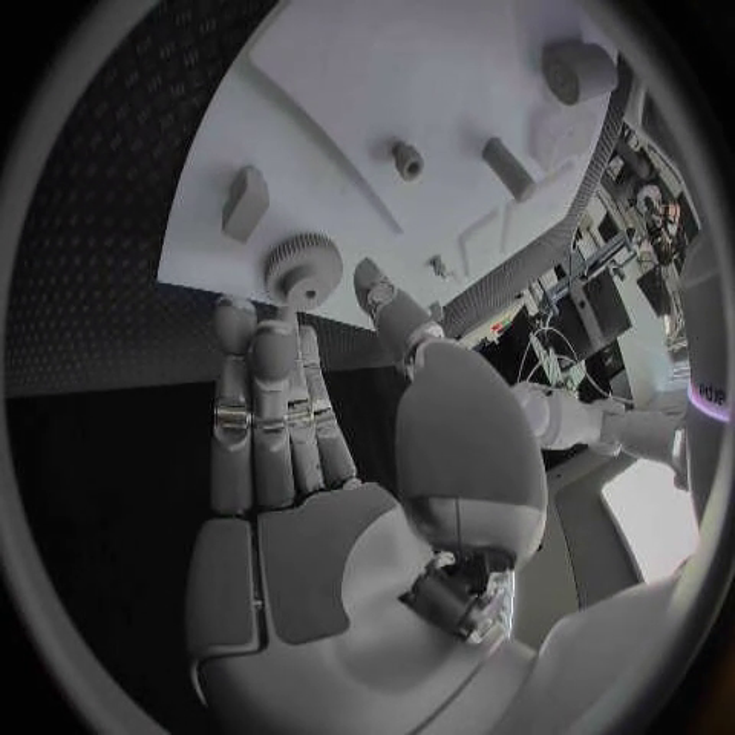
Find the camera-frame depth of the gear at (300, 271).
The gear at (300, 271) appears at a camera distance of 12.8 cm.

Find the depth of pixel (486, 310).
Pixel (486, 310) appears at a camera distance of 55.5 cm.

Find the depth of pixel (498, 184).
Pixel (498, 184) appears at a camera distance of 12.9 cm.

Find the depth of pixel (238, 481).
Pixel (238, 481) appears at a camera distance of 7.2 cm.

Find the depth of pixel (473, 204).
Pixel (473, 204) appears at a camera distance of 14.6 cm.

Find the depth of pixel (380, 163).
Pixel (380, 163) appears at a camera distance of 8.8 cm.

